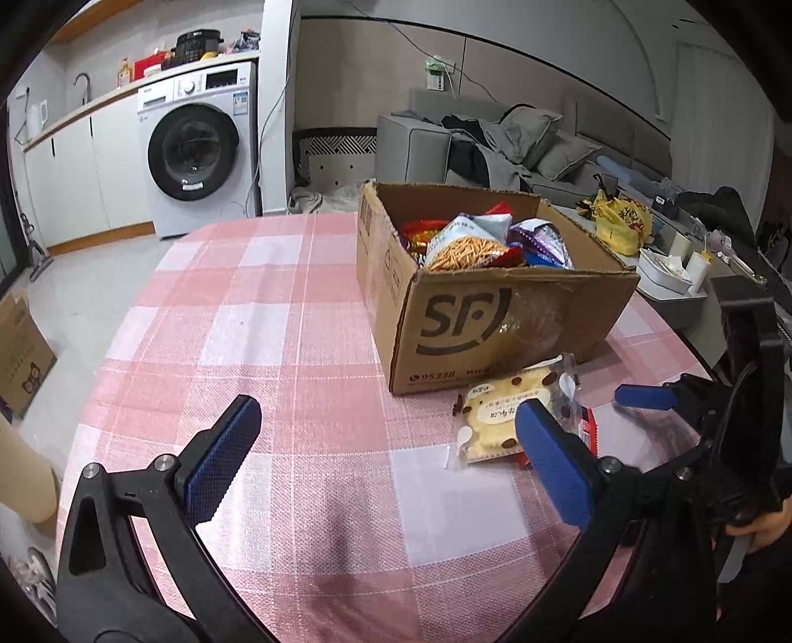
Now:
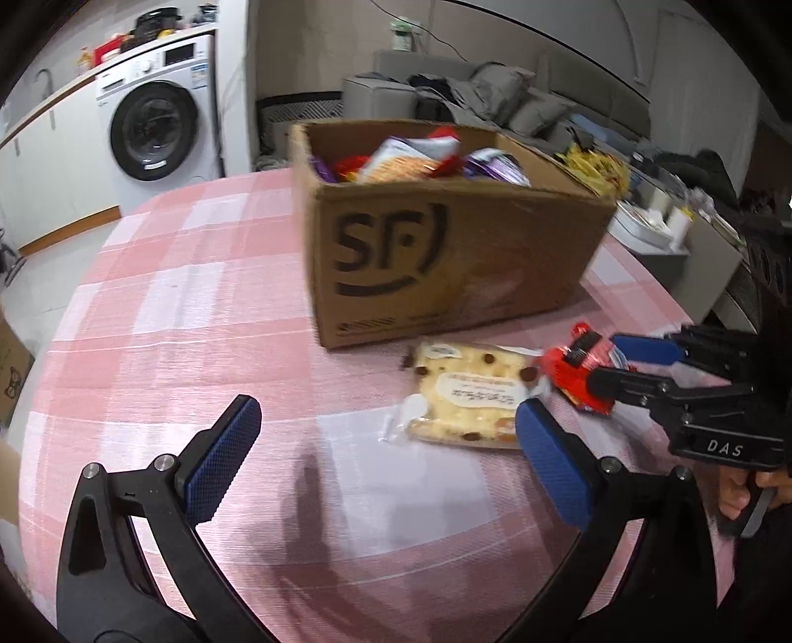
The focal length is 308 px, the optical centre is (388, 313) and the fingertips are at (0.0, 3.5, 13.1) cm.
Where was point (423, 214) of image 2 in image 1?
[493, 295]
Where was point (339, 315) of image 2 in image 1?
[414, 369]
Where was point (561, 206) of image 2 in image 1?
[596, 283]
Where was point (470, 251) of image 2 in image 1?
[522, 321]
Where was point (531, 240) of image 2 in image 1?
[570, 311]
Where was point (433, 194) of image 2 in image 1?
[502, 280]
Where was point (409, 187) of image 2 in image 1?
[485, 275]
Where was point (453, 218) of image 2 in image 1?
[514, 298]
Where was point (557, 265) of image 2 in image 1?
[588, 328]
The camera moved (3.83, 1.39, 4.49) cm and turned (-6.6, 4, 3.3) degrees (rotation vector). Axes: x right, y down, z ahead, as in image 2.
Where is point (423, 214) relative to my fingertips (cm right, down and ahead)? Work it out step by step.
In image 1: (493, 295)
Lens distortion: small
Without the rotation = (493, 295) rotated by (6.6, -4, -3.3) degrees = (469, 254)
Disparity in x = 469 - 423 = 46 px
Pixels from centre = 469 - 388 = 81 px
Depth = (focal length × move right - pixels from centre × move ahead) / disparity = (308 × 3.83 - 81 × 4.49) / 46 = (1179.64 - 363.69) / 46 = 815.95 / 46 = 17.7 cm
Right of the camera ≈ 2.2 cm
Down from the camera ≈ -5.9 cm
From the fingertips = (right, down, depth) - fingertips = (2.2, -5.9, 17.7) - (0.0, 3.5, 13.1) = (2.2, -9.4, 4.6) cm
Would closing now pinch that exact spot? no
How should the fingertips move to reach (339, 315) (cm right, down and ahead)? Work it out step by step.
In image 1: (414, 369)
Lens distortion: small
Without the rotation = (414, 369) rotated by (6.6, -4, -3.3) degrees = (394, 332)
Disparity in x = 394 - 339 = 55 px
Pixels from centre = 394 - 388 = 6 px
Depth = (focal length × move right - pixels from centre × move ahead) / disparity = (308 × 3.83 - 6 × 4.49) / 55 = (1179.64 - 26.94) / 55 = 1152.7 / 55 = 21.0 cm
Right of the camera = (x - centre x) × depth / focal length = (339 - 388) × 21.0 / 308 = -3.3 cm
Down from the camera = (y - centre y) × depth / focal length = (315 - 313) × 21.0 / 308 = 0.1 cm
From the fingertips = (right, down, depth) - fingertips = (-3.3, 0.1, 21.0) - (0.0, 3.5, 13.1) = (-3.3, -3.4, 7.9) cm
Would closing now pinch that exact spot? no
